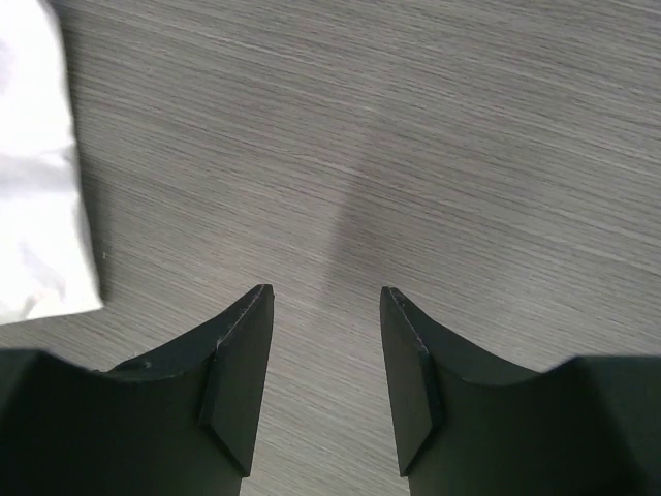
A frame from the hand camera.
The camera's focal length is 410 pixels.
Operator: Find the distance between pixel (114, 315) and the camera.
Robot: 0.275 m.
Operator: Depth to pixel (95, 320), please.
Robot: 0.279 m.
Operator: Depth reading at pixel (187, 467)?
Robot: 0.070 m.
Operator: Pixel (454, 304) and pixel (165, 244): how much farther off is the second one?
Robot: 0.035 m.
